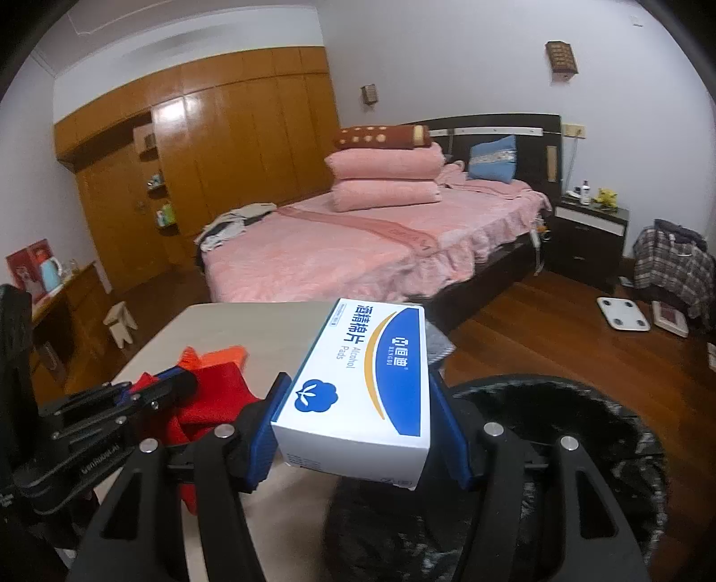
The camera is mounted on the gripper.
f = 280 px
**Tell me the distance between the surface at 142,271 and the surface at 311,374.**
4.02 meters.

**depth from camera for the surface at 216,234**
1.55 meters.

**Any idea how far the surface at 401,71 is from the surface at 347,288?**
2.63 meters.

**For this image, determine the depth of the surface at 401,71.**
2.00 meters.

